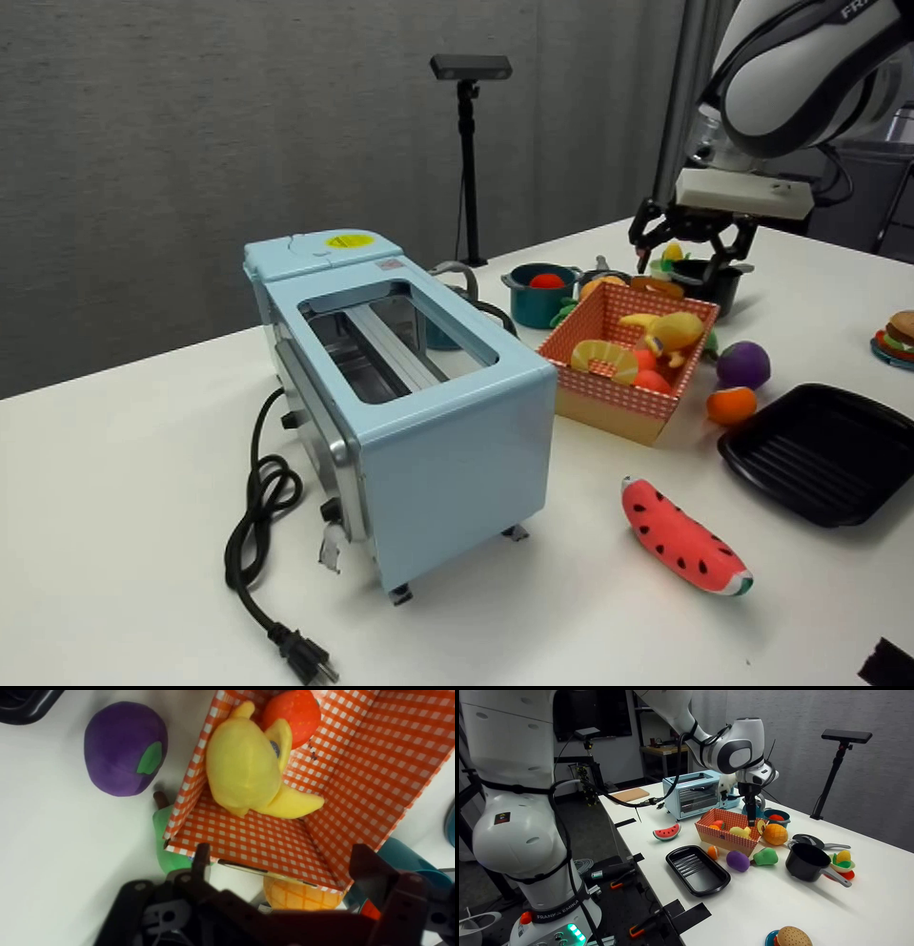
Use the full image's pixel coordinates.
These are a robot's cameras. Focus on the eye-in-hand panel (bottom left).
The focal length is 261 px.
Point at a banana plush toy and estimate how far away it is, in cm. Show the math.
Position in the image: (296, 803)
Endpoints: (283, 818), (294, 789)
Apparent size = sqrt((294 - 283)^2 + (818 - 789)^2) = 31 px
Physical size: about 2.7 cm
Depth = focal length * physical size / apparent size = 261 * 2.7 / 31 = 22.7 cm
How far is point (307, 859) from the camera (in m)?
0.266
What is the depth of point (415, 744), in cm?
21.8
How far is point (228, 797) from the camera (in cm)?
19.7
